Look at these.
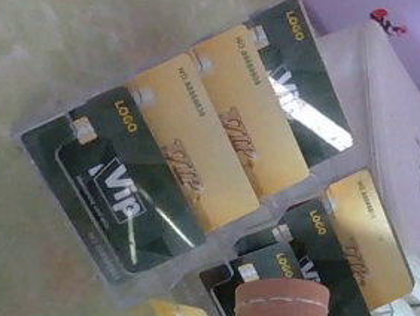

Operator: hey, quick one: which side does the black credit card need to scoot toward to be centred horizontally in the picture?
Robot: Right.
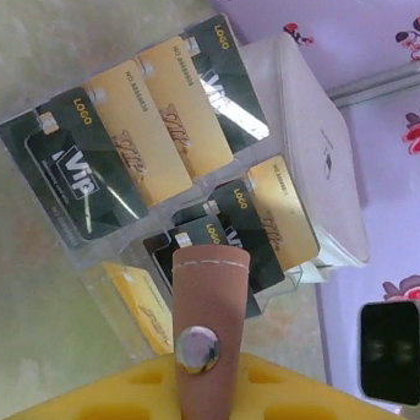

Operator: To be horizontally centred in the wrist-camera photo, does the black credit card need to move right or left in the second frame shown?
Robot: Right.
